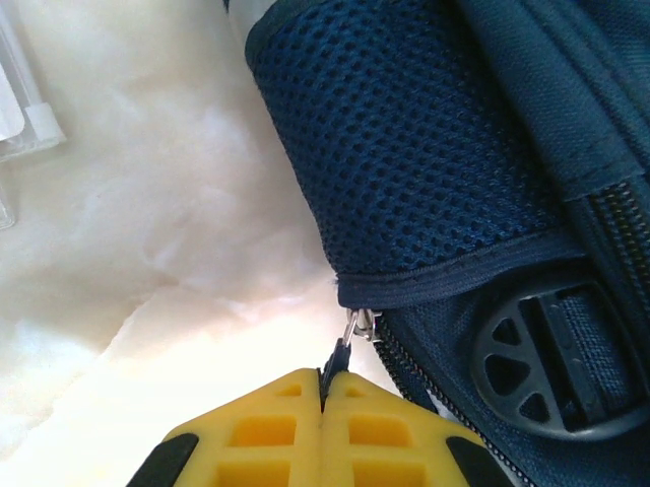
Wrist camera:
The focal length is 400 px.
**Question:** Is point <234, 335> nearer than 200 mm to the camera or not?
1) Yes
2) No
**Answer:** 1

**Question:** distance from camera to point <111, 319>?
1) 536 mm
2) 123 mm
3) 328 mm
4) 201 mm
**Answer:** 2

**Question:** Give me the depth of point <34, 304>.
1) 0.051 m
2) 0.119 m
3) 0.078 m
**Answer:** 2

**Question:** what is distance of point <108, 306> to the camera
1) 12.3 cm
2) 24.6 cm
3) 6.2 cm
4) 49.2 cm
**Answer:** 1

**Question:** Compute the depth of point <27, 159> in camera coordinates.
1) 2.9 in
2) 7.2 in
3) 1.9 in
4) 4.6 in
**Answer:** 4

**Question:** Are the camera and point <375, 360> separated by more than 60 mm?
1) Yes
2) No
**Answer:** 1

